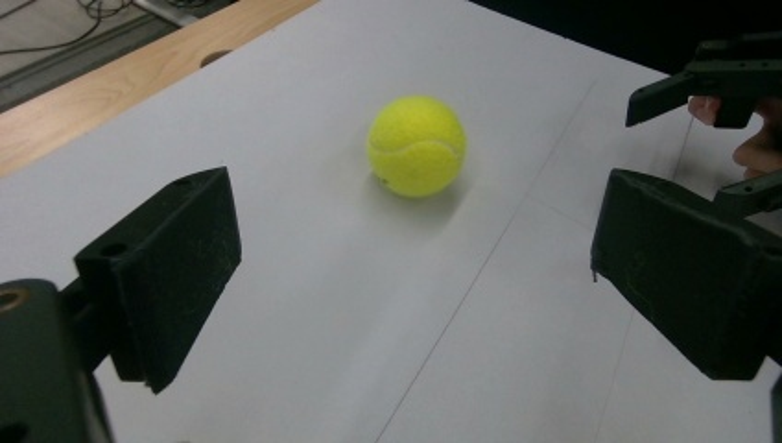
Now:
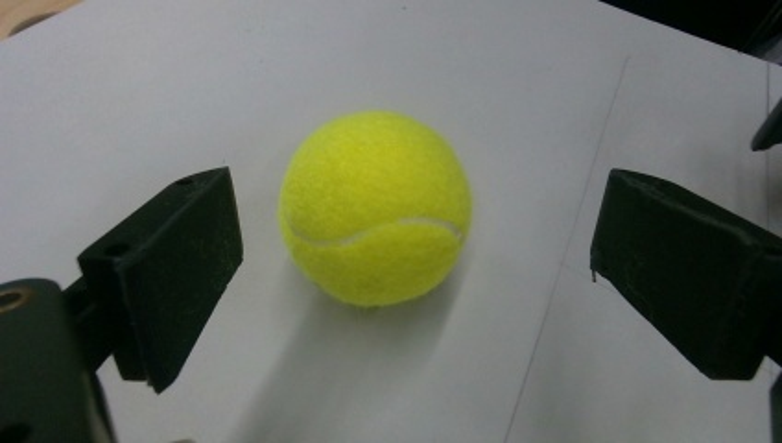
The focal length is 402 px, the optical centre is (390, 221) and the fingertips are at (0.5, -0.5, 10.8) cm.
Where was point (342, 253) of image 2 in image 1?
[399, 156]
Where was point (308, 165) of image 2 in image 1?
[386, 116]
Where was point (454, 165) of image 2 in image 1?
[456, 120]
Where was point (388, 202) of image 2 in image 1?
[422, 131]
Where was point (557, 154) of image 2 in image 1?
[533, 137]
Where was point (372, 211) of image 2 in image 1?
[415, 135]
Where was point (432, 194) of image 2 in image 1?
[443, 130]
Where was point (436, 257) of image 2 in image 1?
[444, 162]
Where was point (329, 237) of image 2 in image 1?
[393, 148]
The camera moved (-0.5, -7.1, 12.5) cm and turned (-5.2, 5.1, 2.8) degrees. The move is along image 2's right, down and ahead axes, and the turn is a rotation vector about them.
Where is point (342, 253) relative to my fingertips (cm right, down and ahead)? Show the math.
Match in image 1: (399, 156)
Lens distortion: small
Without the rotation = (399, 156) rotated by (5.2, -5.1, -2.8) degrees = (359, 118)
Parallax in y = 118 - 253 = -135 px
Pixels from centre = 118 - 221 = -103 px
Depth = (focal length × move down - pixels from centre × move ahead) / parallax = (402 × (-7.1) - (-103) × 12.5) / (-135) = (-2854.2 - (-1287.5)) / (-135) = -1566.7 / (-135) = 11.6 cm
Right of the camera = (x - centre x) × depth / focal length = (342 - 390) × 11.6 / 402 = -1.4 cm
Down from the camera = (y - centre y) × depth / focal length = (253 - 221) × 11.6 / 402 = 0.9 cm
From the fingertips = (right, down, depth) - fingertips = (-1.4, 0.9, 11.6) - (0.5, -0.5, 10.8) = (-1.9, 1.4, 0.8) cm
Is that point where the fingertips would close? maybe
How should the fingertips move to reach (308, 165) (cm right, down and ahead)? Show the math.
Match in image 1: (386, 116)
Lens distortion: small
Without the rotation = (386, 116) rotated by (5.2, -5.1, -2.8) degrees = (343, 76)
Parallax in y = 76 - 165 = -89 px
Pixels from centre = 76 - 221 = -145 px
Depth = (focal length × move down - pixels from centre × move ahead) / parallax = (402 × (-7.1) - (-145) × 12.5) / (-89) = (-2854.2 - (-1812.5)) / (-89) = -1041.7 / (-89) = 11.7 cm
Right of the camera = (x - centre x) × depth / focal length = (308 - 390) × 11.7 / 402 = -2.4 cm
Down from the camera = (y - centre y) × depth / focal length = (165 - 221) × 11.7 / 402 = -1.6 cm
From the fingertips = (right, down, depth) - fingertips = (-2.4, -1.6, 11.7) - (0.5, -0.5, 10.8) = (-2.9, -1.1, 0.9) cm
Is that point where the fingertips would close? maybe
